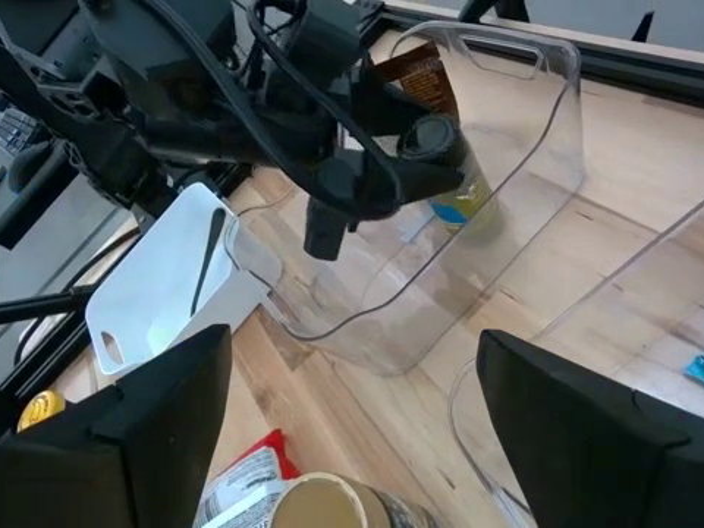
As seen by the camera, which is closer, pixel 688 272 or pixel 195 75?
pixel 195 75

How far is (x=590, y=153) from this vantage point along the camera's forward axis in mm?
385

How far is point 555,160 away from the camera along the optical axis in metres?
0.344

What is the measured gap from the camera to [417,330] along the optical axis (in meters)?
0.361

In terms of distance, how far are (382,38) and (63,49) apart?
0.435m

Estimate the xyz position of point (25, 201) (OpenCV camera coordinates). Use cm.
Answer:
(-73.6, -14.1, 101.0)

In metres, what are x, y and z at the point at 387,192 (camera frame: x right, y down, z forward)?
(0.020, -0.040, 0.272)

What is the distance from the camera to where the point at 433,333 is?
370 millimetres

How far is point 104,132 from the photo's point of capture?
0.513 metres

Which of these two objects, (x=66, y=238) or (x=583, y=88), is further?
(x=66, y=238)

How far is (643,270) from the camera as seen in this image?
1.058ft

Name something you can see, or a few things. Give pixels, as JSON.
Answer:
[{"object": "yellow-green label", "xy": [459, 207]}]

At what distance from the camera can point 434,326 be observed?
0.368 m

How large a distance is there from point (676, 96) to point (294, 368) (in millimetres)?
366

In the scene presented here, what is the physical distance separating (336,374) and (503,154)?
0.782 feet

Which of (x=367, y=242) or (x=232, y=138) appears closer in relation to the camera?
(x=232, y=138)

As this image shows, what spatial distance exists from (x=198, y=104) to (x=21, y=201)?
100.8 cm

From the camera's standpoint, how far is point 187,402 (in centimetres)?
7.6
